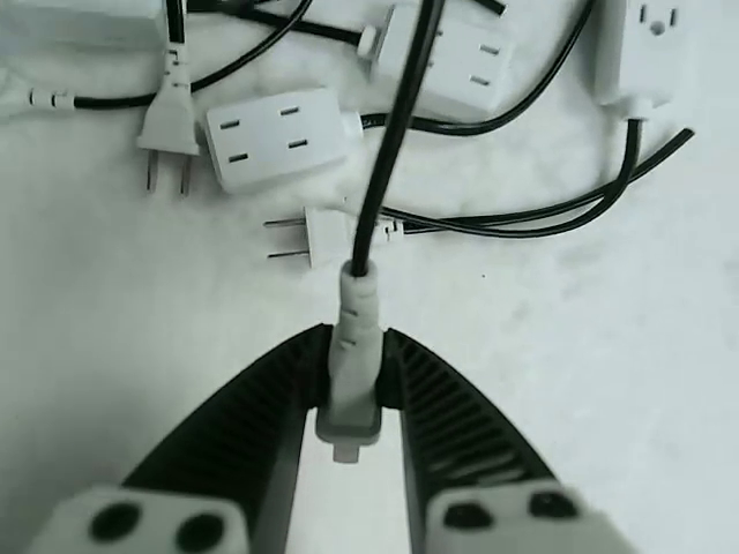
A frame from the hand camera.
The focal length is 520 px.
<question>If the plug and the outlet block at (x=277, y=135) were lined up directly in front of the lens without changing how far each is from it, which would stay fully visible, the outlet block at (x=277, y=135) or the plug?</question>
<answer>the plug</answer>
<question>Starting at the camera, which would the arm touch after the longer straight move, the outlet block at (x=277, y=135) or the plug?</question>
<answer>the outlet block</answer>
